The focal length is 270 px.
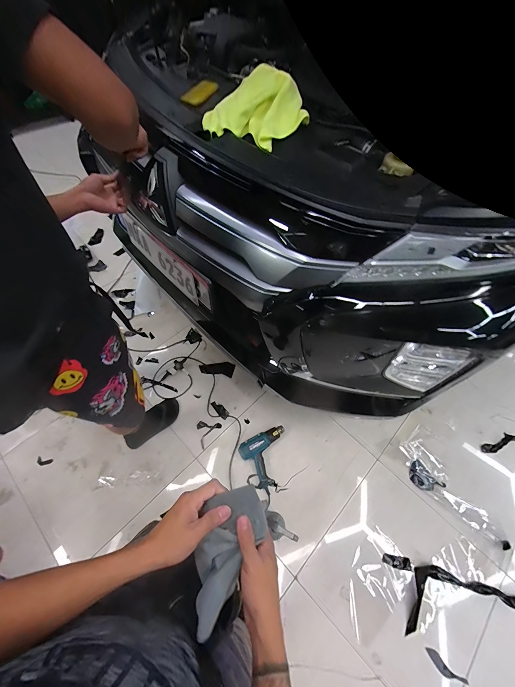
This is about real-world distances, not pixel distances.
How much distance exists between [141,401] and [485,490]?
1.645m

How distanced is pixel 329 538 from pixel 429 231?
124.5 cm

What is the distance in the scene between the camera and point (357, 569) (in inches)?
44.53

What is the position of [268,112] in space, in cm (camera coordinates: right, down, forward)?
(2.7, -56.8, 67.7)

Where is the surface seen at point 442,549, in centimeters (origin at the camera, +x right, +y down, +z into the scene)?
(78.6, 87.4, 116.5)

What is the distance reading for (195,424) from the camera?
4.591 ft

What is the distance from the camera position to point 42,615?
10.74 inches

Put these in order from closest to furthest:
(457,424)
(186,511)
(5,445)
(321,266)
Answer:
(186,511) → (321,266) → (5,445) → (457,424)

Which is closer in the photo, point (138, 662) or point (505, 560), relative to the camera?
point (138, 662)

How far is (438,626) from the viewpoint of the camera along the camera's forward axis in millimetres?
1072

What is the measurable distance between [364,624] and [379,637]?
0.060m

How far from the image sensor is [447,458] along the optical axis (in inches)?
56.11

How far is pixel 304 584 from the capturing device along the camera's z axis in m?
1.098

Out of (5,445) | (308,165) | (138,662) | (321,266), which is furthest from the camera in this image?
(5,445)

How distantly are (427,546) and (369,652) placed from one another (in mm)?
446

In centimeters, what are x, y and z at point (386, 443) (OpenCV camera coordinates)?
(65.1, 50.6, 138.7)

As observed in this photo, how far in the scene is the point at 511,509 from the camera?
129.7 centimetres

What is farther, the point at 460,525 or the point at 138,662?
the point at 460,525

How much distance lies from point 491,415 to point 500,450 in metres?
0.176

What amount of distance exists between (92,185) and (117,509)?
1250mm

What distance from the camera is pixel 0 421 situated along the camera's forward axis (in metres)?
0.472

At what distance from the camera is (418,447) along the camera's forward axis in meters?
1.398

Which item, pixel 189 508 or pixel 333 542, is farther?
pixel 333 542
